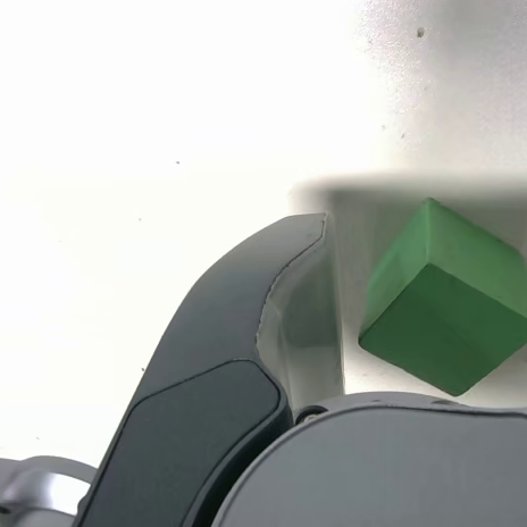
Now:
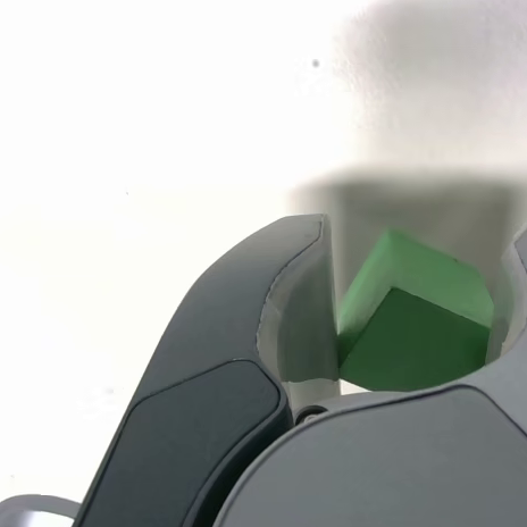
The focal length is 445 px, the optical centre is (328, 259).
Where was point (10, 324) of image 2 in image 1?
[43, 293]
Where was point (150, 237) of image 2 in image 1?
[200, 219]
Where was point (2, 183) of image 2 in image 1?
[43, 144]
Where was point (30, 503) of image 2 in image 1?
[51, 465]
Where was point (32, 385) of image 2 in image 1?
[62, 355]
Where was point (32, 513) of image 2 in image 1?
[53, 476]
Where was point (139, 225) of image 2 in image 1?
[189, 204]
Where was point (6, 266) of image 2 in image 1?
[42, 233]
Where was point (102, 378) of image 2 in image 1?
[134, 358]
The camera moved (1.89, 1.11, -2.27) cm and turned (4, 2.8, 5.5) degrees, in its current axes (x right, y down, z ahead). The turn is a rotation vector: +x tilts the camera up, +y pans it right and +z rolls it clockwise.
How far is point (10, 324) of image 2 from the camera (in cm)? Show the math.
Match in image 1: (43, 293)
Lens distortion: small
Corrected for the turn = (43, 293) rotated by (-4, -2.8, -5.5) degrees = (15, 356)
Parallax in y = 356 − 324 = 32 px
Pixels from centre = 356 − 259 = 97 px
Depth = (focal length × move down − pixels from centre × move ahead) ÷ parallax = (445 × 1.11 − 97 × (-2.27)) ÷ 32 = (493.95 − (-220.19)) ÷ 32 = 714.14 ÷ 32 = 22.3 cm
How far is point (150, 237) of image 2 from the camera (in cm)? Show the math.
Match in image 1: (200, 219)
Lens distortion: small
Corrected for the turn = (200, 219) rotated by (-4, -2.8, -5.5) degrees = (175, 263)
Parallax in y = 263 − 237 = 26 px
Pixels from centre = 263 − 259 = 4 px
Depth = (focal length × move down − pixels from centre × move ahead) ÷ parallax = (445 × 1.11 − 4 × (-2.27)) ÷ 26 = (493.95 − (-9.08)) ÷ 26 = 503.03 ÷ 26 = 19.3 cm
